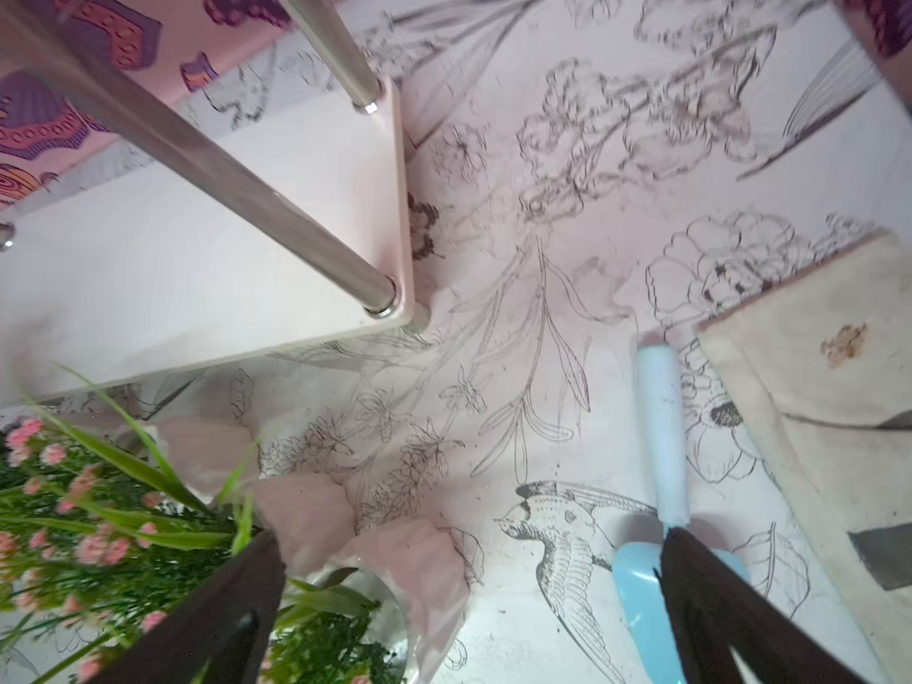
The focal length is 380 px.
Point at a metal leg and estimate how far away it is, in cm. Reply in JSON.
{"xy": [78, 74], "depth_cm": 10.2}
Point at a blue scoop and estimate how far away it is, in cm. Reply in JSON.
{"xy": [636, 561], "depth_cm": 23.1}
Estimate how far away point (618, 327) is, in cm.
28.3
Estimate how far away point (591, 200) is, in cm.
30.7
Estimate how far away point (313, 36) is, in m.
0.26
